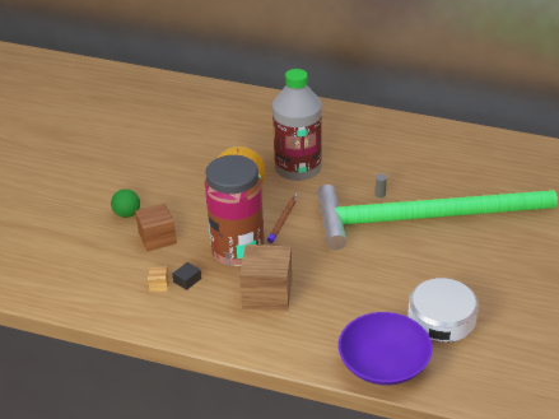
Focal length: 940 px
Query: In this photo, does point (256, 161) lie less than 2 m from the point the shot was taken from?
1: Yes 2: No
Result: 1
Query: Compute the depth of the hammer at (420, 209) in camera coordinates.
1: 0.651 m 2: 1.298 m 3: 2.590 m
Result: 2
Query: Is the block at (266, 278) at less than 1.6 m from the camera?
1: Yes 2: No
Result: 1
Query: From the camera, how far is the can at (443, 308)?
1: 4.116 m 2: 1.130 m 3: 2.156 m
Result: 2
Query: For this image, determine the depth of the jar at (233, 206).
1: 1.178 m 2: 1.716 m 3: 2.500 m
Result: 1
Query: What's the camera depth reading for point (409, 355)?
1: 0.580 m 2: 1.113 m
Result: 2
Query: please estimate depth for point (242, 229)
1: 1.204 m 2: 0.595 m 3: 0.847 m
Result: 1
